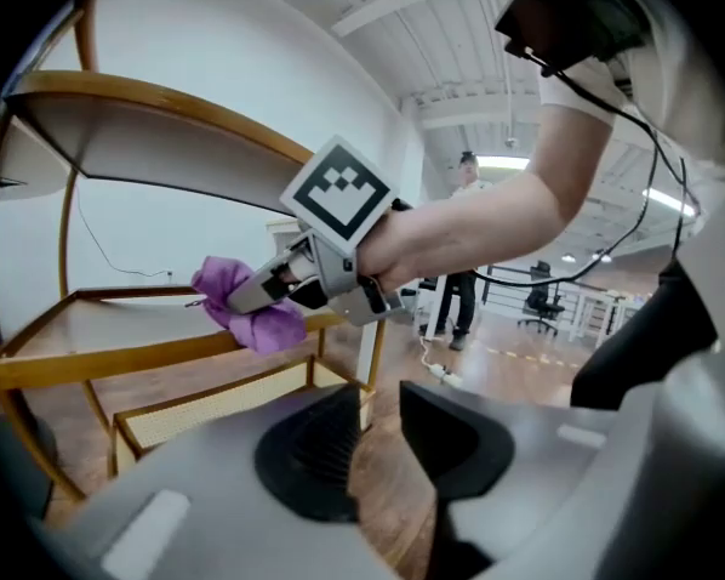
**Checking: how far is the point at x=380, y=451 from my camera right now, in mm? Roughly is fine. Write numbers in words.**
Four hundred forty-five millimetres

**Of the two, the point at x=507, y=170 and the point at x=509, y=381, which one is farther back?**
The point at x=507, y=170

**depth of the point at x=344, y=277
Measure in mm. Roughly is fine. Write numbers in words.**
One hundred thirty-six millimetres

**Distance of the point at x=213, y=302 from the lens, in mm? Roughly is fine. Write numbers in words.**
One hundred forty-nine millimetres

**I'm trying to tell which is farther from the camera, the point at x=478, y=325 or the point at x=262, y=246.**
The point at x=478, y=325

